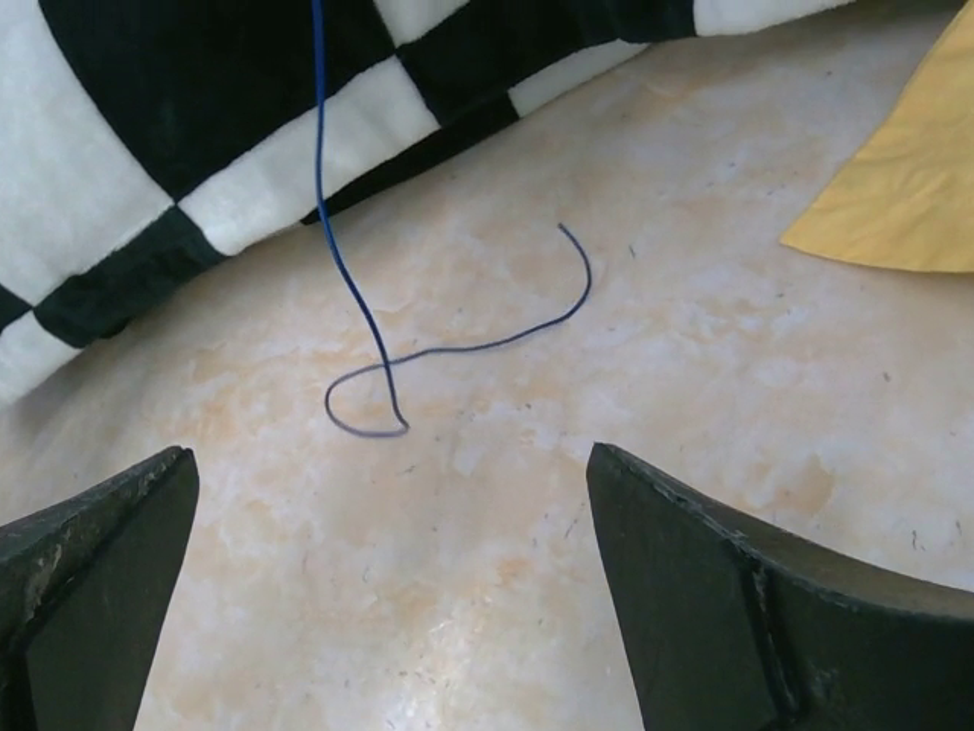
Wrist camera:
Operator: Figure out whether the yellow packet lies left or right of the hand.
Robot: From what I can see, right.
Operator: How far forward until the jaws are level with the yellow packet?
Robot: I'd say 4.2 inches.
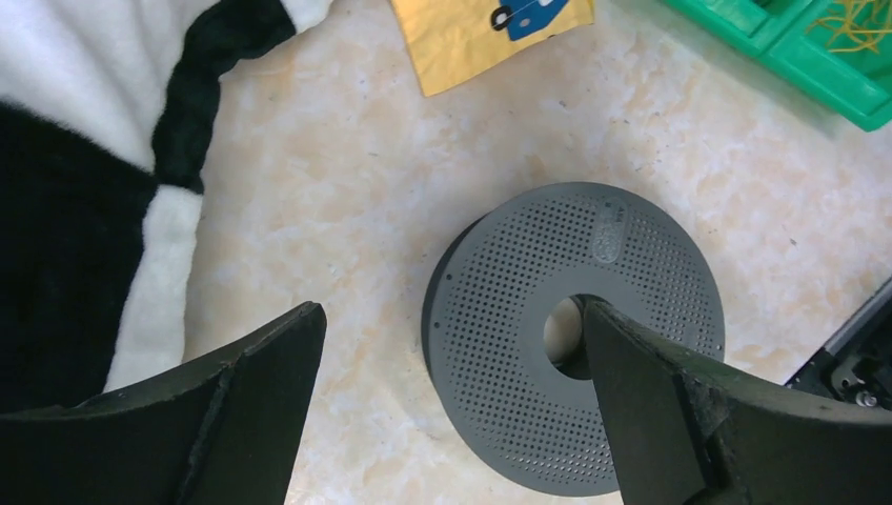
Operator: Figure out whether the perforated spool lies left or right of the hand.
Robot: From what I can see, right.
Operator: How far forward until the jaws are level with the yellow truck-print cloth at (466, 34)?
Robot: I'd say 10.3 inches.
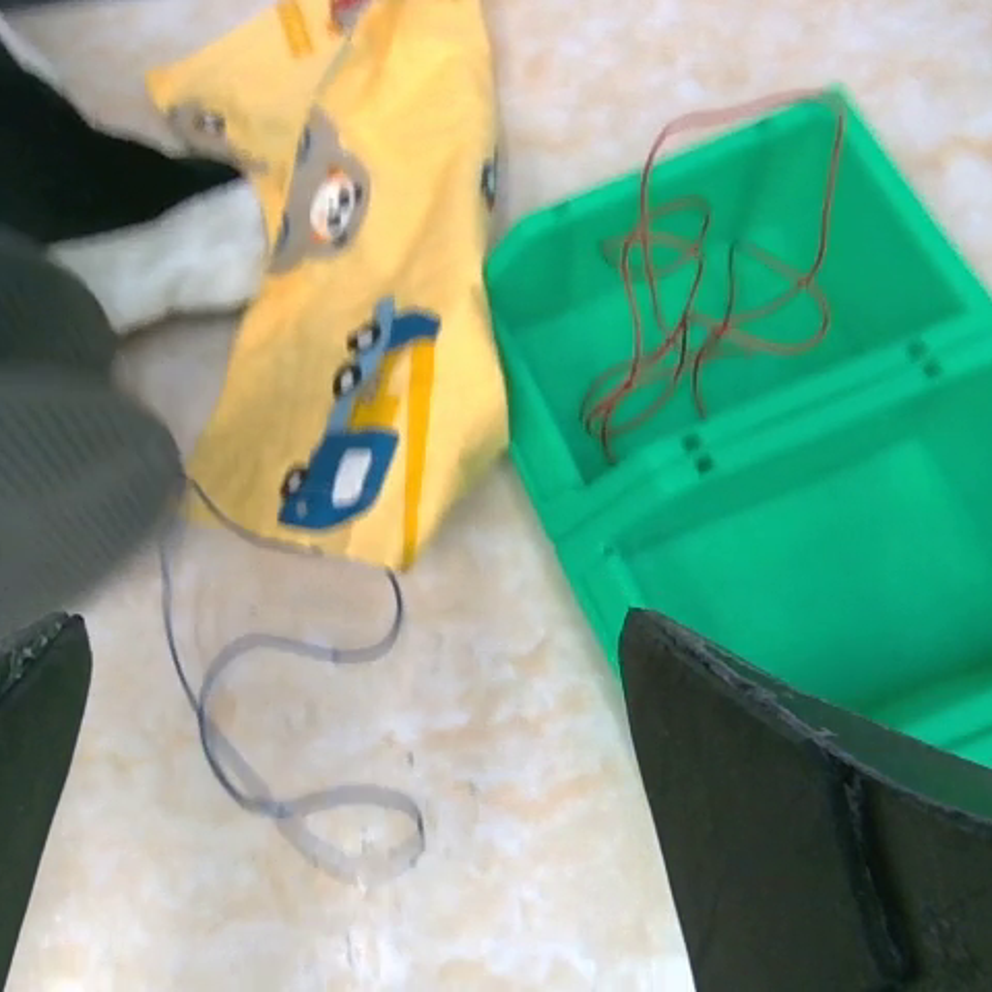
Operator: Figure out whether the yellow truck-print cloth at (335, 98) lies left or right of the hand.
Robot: From what I can see, left.
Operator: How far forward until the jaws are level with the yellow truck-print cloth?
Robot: I'd say 14.6 inches.
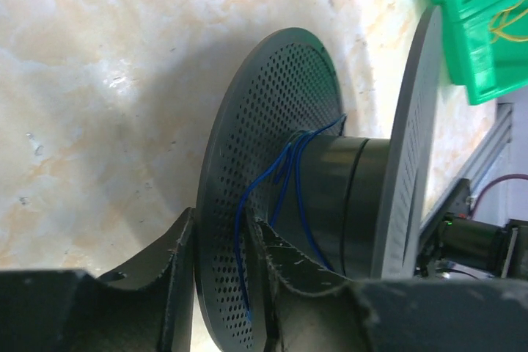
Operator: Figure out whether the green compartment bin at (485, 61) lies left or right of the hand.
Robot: From what I can see, right.
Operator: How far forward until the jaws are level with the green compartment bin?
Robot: I'd say 9.0 inches.
